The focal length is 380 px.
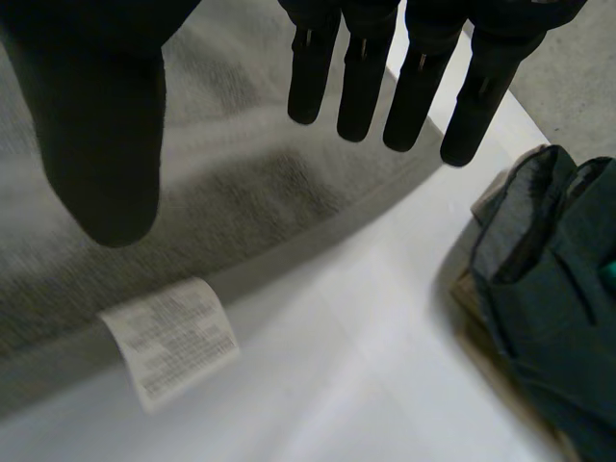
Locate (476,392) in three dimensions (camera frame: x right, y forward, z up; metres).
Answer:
(0.118, 0.258, -0.113)

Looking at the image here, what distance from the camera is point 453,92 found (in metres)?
0.461

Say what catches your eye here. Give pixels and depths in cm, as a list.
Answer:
- white care label (174, 337): 17.6 cm

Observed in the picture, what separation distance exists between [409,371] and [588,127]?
1.709 feet

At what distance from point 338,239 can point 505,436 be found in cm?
17.6

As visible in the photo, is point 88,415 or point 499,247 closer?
point 88,415

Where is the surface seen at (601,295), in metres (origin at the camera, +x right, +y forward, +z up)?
(0.176, 0.223, -0.040)

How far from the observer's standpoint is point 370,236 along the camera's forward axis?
272mm

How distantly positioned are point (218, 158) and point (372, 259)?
122 millimetres

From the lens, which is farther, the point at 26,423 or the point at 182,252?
the point at 182,252

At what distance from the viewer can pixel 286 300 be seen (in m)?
0.214

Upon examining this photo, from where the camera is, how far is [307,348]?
209 millimetres

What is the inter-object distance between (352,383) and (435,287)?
10.8cm

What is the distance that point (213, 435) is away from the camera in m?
0.169

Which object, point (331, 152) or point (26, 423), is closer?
point (26, 423)

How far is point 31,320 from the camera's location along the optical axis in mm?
151

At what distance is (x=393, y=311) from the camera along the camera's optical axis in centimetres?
25.2

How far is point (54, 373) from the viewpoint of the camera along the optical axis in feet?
0.487
